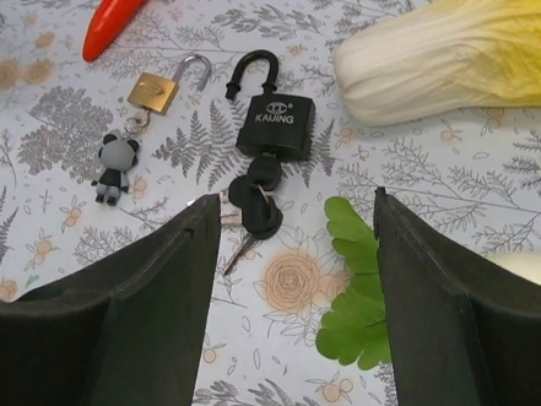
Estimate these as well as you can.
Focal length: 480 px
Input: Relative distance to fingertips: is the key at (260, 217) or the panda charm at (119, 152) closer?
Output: The key.
